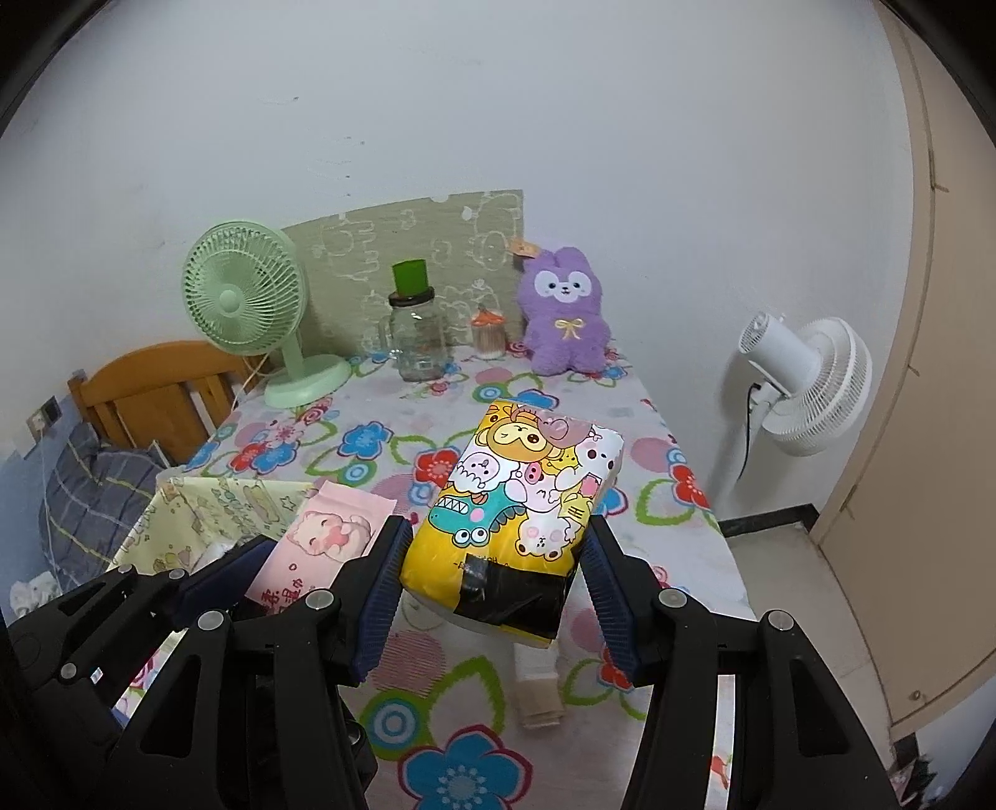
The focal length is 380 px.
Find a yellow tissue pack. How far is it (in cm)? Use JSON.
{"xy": [492, 558], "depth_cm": 10.3}
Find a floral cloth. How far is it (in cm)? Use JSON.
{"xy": [437, 713], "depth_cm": 20.9}
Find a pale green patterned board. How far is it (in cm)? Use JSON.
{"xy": [347, 251], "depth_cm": 61.2}
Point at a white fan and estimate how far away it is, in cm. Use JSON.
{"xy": [817, 369], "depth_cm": 50.2}
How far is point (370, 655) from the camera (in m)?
0.07
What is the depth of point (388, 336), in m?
0.71
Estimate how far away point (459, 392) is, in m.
0.56
